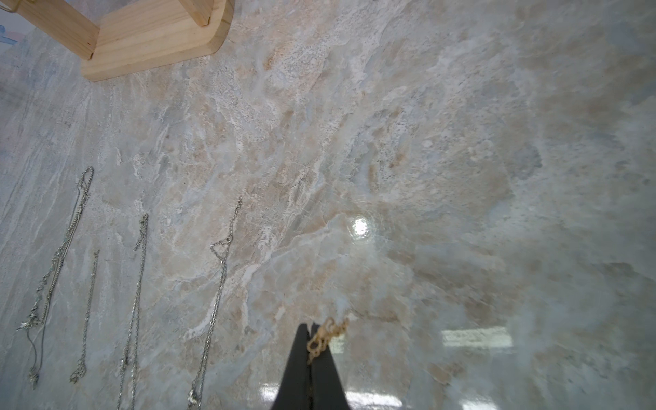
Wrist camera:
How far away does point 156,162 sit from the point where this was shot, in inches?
Around 10 inches
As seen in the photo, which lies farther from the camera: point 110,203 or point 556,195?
Point 110,203
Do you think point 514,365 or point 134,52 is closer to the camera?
Point 514,365
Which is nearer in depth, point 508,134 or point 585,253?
Point 585,253
